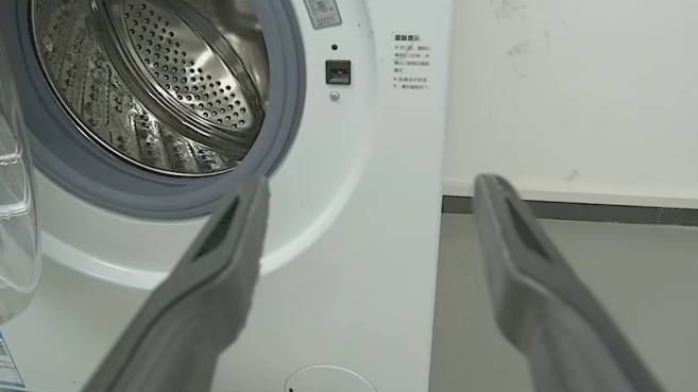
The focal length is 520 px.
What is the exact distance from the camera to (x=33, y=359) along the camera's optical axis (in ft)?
2.268

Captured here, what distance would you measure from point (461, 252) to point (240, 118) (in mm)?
497

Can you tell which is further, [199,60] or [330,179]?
[199,60]

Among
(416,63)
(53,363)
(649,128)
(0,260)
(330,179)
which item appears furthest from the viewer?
(649,128)

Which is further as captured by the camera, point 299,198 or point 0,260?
point 299,198

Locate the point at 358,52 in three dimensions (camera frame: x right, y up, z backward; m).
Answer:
(0.007, 0.124, -0.449)

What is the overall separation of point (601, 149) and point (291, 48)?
0.816 meters

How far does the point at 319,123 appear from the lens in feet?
1.608

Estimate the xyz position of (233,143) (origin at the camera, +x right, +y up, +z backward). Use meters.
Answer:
(-0.204, 0.091, -0.922)

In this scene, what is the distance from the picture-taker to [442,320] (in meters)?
0.881

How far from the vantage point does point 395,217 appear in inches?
19.90

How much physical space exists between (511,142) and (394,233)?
64.0cm

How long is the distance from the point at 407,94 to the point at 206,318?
15.01 inches

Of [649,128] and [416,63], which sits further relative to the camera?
[649,128]

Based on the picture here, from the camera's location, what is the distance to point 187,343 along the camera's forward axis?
0.078 m

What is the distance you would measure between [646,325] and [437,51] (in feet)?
2.253

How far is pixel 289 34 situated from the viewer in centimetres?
45.2

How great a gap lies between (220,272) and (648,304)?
994 millimetres

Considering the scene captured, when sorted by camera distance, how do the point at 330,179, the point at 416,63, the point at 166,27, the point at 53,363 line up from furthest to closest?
the point at 166,27, the point at 53,363, the point at 330,179, the point at 416,63

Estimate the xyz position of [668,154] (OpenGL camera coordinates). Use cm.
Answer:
(64.3, 8.3, -103.5)

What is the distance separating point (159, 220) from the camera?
1.872ft

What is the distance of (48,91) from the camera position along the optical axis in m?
0.594

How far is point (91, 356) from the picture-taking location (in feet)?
2.192
